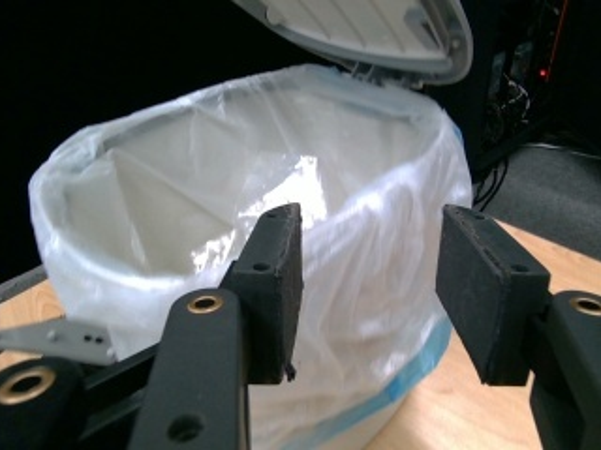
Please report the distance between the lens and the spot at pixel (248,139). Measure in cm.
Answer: roughly 31.9cm
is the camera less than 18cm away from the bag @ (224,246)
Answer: no
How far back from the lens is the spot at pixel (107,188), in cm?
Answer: roughly 24.6cm
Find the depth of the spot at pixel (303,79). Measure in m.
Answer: roughly 0.295m
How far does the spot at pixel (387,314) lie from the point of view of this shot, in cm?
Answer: roughly 19.5cm
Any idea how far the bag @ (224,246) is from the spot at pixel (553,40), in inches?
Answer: roughly 70.8in
